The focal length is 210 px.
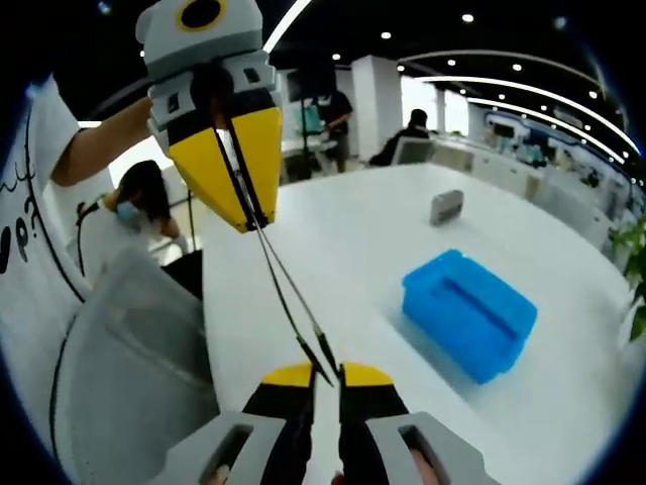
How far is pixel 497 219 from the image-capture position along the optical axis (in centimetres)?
46.0

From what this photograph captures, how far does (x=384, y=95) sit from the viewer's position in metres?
2.844

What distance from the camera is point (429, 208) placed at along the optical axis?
527 millimetres

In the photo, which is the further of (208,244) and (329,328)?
(208,244)

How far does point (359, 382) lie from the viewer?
0.081 metres

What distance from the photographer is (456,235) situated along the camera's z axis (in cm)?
40.7

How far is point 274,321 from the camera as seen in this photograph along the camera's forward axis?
0.901 feet

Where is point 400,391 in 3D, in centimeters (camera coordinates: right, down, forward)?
(7.8, 14.0, 18.3)

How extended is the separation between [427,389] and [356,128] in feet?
14.494

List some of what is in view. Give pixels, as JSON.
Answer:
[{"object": "thin black metal tweezers", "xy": [321, 343]}]

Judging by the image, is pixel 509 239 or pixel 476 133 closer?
pixel 509 239

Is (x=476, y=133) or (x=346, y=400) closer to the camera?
(x=346, y=400)

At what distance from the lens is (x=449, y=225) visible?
44.5cm

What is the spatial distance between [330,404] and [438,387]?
0.385 feet

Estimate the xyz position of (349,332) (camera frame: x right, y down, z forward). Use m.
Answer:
(0.030, 0.093, 0.253)

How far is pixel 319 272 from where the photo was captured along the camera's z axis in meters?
0.353

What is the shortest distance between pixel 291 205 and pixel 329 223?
17.9cm
